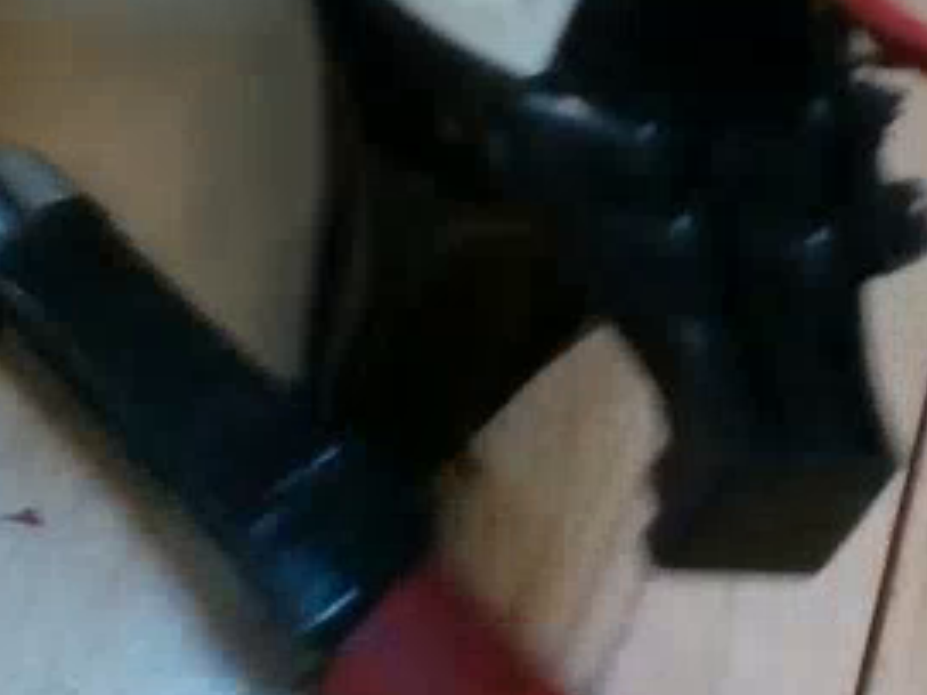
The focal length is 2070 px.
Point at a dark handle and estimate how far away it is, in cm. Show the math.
Pixel: (323, 525)
Edges: (20, 229), (380, 590)
Size in pixels = √((380 - 20)² + (590 - 229)²) = 510 px
Actual size ≈ 7.1 cm
Depth = focal length × actual size / size in pixels = 2070 × 7.1 / 510 = 28.8 cm
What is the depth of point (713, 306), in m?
0.20
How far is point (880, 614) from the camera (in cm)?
31.1
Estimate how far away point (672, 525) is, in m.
0.20
